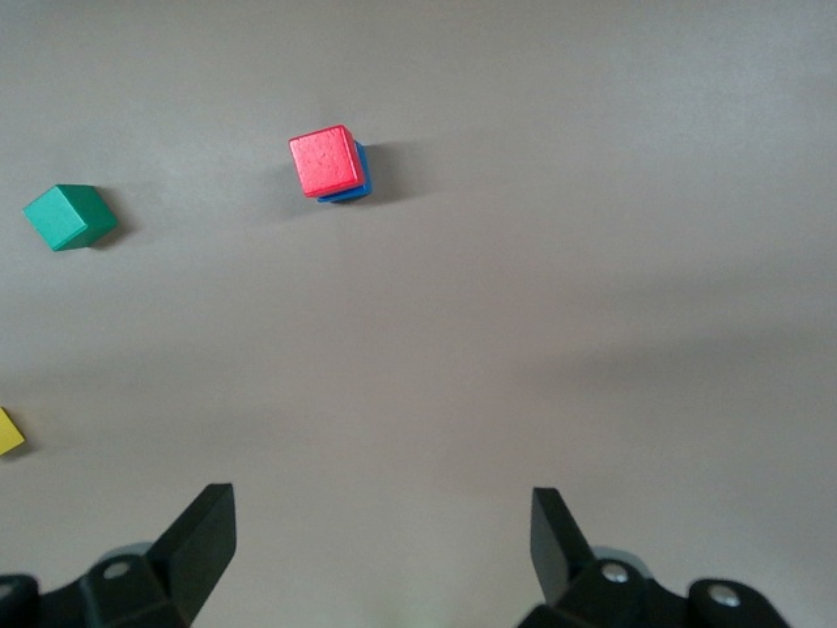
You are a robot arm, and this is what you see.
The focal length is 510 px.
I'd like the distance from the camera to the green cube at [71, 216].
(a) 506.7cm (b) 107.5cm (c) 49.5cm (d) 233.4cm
c
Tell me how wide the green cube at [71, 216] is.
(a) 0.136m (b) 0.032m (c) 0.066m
c
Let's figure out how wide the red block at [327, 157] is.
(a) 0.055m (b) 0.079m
a
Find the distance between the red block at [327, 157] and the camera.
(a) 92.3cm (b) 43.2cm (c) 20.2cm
b
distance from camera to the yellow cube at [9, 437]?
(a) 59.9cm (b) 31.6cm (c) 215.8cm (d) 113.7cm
a
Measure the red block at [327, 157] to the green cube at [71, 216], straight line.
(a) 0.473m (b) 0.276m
b
